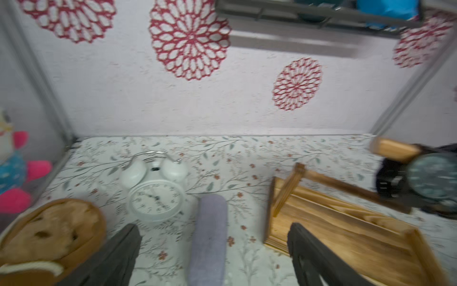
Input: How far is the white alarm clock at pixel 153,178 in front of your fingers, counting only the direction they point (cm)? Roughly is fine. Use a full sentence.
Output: Along where the gripper points, the separation between its tips and the white alarm clock at pixel 153,178 is 15 cm.
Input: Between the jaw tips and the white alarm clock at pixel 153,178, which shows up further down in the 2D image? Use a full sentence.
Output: The jaw tips are further down in the 2D image.
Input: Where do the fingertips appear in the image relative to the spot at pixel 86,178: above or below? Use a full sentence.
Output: The fingertips appear below the spot at pixel 86,178 in the image.
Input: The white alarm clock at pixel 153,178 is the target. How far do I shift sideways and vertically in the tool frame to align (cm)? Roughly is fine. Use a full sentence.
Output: Aligning the claw with the white alarm clock at pixel 153,178 in gripper coordinates takes 11 cm to the left and 9 cm down.
